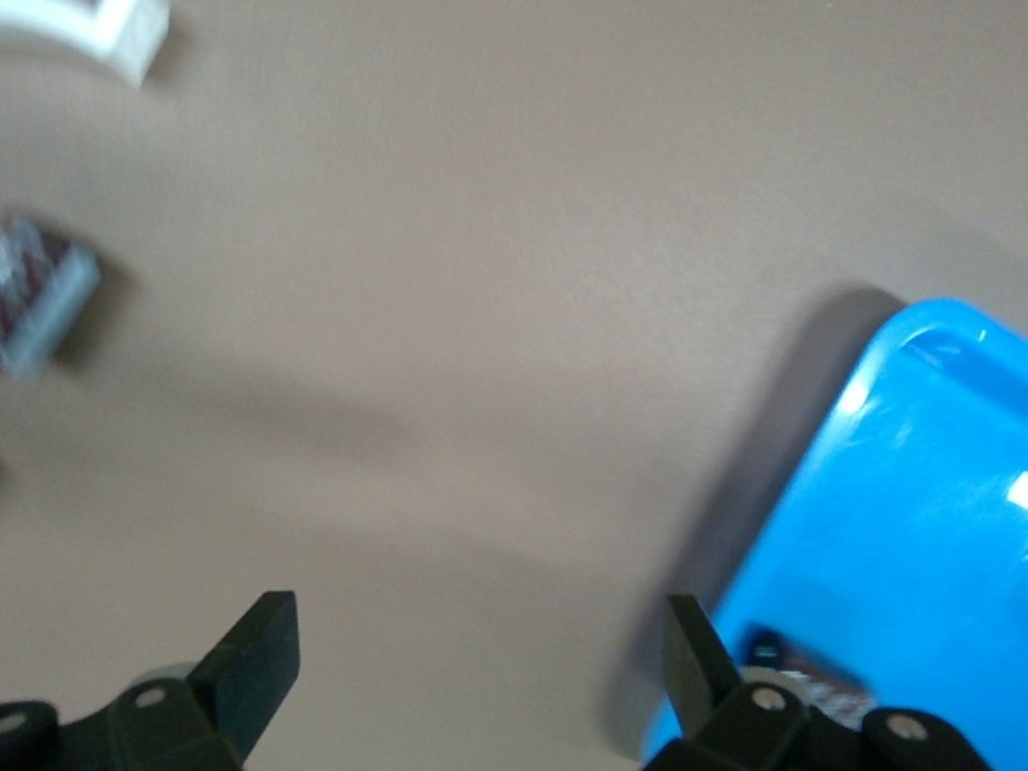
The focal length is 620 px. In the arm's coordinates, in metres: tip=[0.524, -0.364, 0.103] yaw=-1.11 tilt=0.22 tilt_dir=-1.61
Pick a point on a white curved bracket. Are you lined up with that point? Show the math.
White curved bracket: pixel (119, 32)
Going straight down, the gripper lands at: (446, 489)
Offset right in the image ≈ -0.097 m
Offset up in the image ≈ 0.169 m
Image right, in the arm's axes = (cos(yaw), sin(yaw)) = (cos(-1.11), sin(-1.11)) = (0.445, -0.896)
Image up, in the arm's axes = (-sin(yaw), cos(yaw)) = (0.896, 0.445)
Move = offset right × image right + offset up × image up = -0.097 × (0.445, -0.896) + 0.169 × (0.896, 0.445) = (0.108, 0.162) m
Goal = tip + move = (0.524, -0.364) + (0.108, 0.162) = (0.632, -0.202) m
Length of the move = √(0.108² + 0.162²) = 0.195 m
Lined up (within 0.02 m)? 0.195 ≥ 0.02, so no
